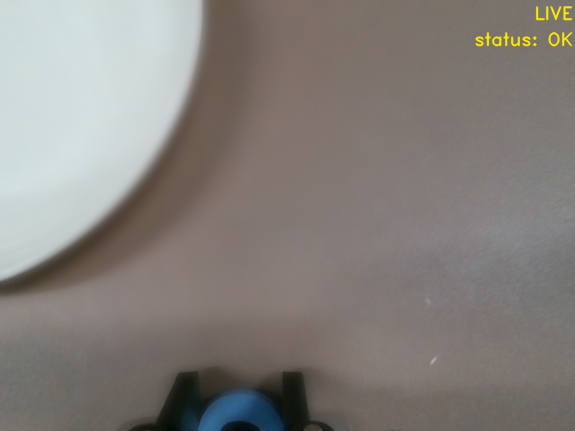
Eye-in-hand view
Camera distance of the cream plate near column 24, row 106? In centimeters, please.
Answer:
17.8 centimetres.
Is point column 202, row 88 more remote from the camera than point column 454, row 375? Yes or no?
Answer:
Yes.
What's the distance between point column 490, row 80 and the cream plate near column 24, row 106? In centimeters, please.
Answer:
18.8 centimetres.
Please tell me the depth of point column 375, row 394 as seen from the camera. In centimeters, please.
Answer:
15.8 centimetres.
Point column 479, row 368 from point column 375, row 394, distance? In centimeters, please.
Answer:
3.9 centimetres.
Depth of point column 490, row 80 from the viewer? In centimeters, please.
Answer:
18.2 centimetres.
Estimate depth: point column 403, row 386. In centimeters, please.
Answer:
15.8 centimetres.
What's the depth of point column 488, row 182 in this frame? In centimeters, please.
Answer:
17.3 centimetres.
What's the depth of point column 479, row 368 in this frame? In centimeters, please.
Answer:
15.9 centimetres.
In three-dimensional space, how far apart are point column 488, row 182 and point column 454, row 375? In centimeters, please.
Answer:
7.3 centimetres.
